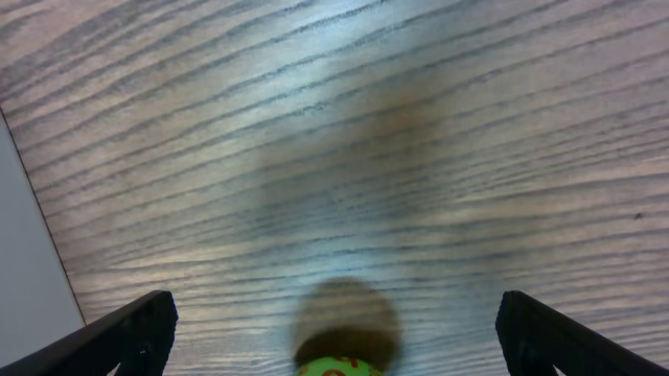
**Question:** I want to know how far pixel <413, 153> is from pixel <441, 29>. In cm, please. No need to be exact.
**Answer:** 5 cm.

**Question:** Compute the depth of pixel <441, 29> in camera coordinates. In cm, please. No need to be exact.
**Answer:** 13 cm.

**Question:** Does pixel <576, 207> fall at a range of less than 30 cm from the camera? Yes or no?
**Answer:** Yes.

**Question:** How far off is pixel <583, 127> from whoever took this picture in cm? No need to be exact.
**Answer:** 14 cm.

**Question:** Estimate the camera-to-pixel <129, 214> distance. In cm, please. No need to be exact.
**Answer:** 17 cm.

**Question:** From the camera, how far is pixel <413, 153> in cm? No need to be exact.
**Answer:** 15 cm.

